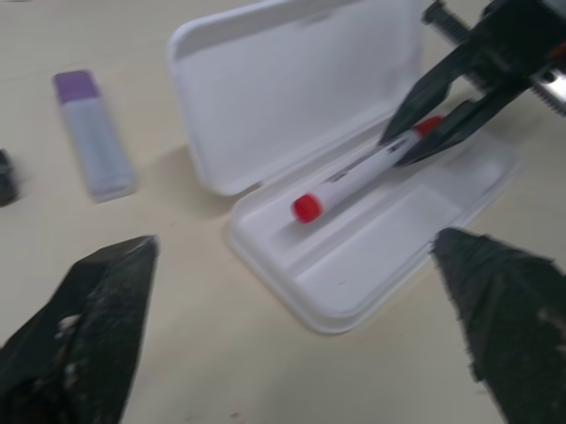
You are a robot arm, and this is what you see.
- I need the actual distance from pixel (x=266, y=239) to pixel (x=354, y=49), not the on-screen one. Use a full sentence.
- The actual distance between pixel (x=266, y=239) and pixel (x=354, y=49) is close to 0.130 metres.
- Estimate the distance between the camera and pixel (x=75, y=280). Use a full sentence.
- Pixel (x=75, y=280) lies at roughly 0.071 metres from the camera.
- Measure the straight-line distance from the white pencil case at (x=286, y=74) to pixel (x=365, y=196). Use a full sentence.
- distance from the white pencil case at (x=286, y=74) to pixel (x=365, y=196) is roughly 0.087 metres
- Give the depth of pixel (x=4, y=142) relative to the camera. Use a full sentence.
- The estimated depth of pixel (x=4, y=142) from the camera is 0.251 metres.
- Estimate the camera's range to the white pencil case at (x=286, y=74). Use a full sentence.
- The distance between the lens and the white pencil case at (x=286, y=74) is 0.224 metres.
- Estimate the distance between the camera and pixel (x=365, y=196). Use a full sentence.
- The range from the camera to pixel (x=365, y=196) is 0.253 metres.
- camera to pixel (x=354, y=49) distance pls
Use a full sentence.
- The depth at pixel (x=354, y=49) is 0.255 metres.
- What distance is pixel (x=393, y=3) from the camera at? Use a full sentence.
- From the viewpoint of this photo, pixel (x=393, y=3) is 0.269 metres away.
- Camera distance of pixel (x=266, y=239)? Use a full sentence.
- Relative to the camera, pixel (x=266, y=239) sits at a depth of 0.224 metres.
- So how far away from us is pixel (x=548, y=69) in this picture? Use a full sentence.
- Relative to the camera, pixel (x=548, y=69) sits at a depth of 0.215 metres.
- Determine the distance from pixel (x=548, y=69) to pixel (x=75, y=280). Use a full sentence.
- The segment joining pixel (x=548, y=69) and pixel (x=75, y=280) has a length of 0.241 metres.
